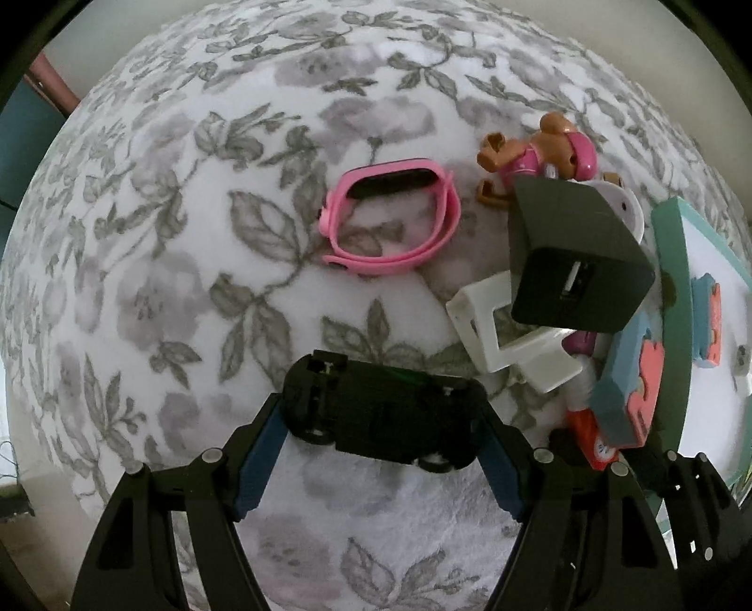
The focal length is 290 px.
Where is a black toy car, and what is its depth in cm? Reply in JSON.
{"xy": [383, 415], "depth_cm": 10.0}
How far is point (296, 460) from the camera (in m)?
0.12
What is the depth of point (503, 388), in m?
0.12
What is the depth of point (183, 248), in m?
0.13
